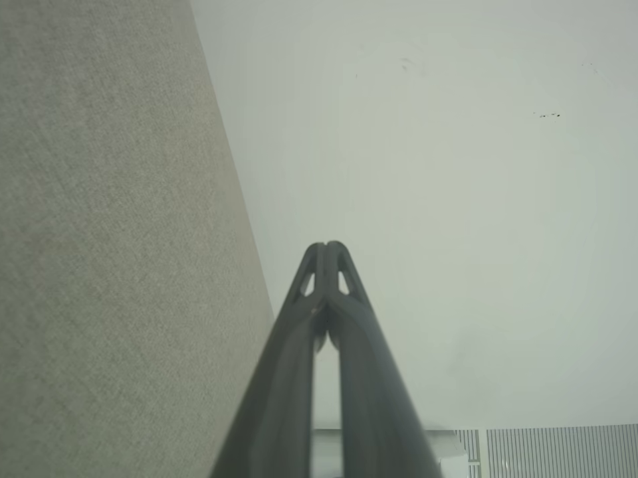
the surface at <58, 331>/the surface at <504, 138> farther from lens: The surface at <504, 138>
deeper object, the surface at <258, 96> vs the surface at <574, 228>: The surface at <574, 228>
direct distance the surface at <58, 331>–the surface at <385, 313>: 77.1 cm
camera range to the surface at <55, 170>: 16.0 cm
the surface at <385, 313> z-depth: 85.4 cm
the surface at <64, 107> depth value: 16.4 cm
